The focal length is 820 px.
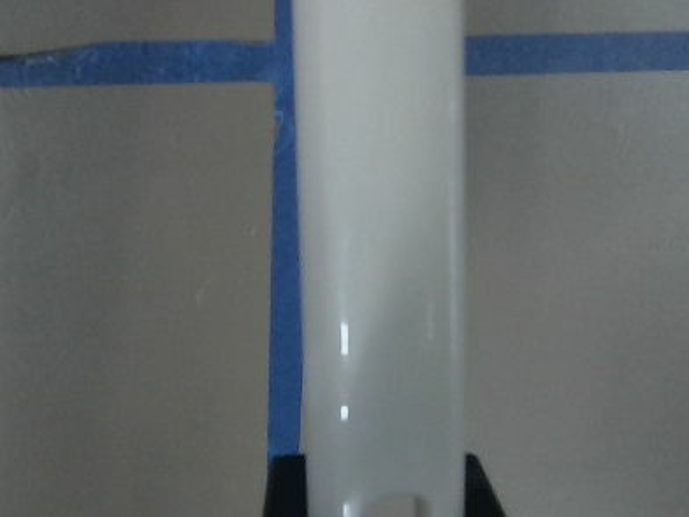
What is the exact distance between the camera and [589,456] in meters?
0.278

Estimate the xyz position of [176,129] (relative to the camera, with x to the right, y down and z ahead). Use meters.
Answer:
(-0.039, -0.030, 0.186)

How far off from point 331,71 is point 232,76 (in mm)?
77

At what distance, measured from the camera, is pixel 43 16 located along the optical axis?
0.545 feet

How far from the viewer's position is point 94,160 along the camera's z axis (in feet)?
0.612

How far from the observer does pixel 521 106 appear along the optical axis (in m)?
0.199

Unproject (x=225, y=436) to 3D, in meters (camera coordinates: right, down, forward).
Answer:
(-0.035, 0.053, 0.244)

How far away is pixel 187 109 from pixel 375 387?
0.092 meters

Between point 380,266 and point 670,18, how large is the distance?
0.398 feet

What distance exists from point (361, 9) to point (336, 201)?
0.026 meters

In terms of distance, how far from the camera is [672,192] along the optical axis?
0.731 feet

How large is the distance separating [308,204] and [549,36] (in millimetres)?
101

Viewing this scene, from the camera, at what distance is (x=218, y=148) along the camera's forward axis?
19.1cm

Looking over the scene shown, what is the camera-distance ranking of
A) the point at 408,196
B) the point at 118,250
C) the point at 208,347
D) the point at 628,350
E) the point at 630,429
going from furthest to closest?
the point at 630,429, the point at 628,350, the point at 208,347, the point at 118,250, the point at 408,196

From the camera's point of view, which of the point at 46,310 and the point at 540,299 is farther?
the point at 540,299

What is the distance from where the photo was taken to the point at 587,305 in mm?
240

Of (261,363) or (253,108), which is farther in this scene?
(261,363)

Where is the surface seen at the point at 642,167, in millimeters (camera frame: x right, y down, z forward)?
(78, -24, 216)

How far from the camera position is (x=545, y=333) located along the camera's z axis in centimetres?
24.3

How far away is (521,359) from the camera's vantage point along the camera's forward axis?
24.7 centimetres

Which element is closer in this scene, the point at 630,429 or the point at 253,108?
the point at 253,108

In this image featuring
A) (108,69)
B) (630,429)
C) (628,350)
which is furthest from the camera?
(630,429)
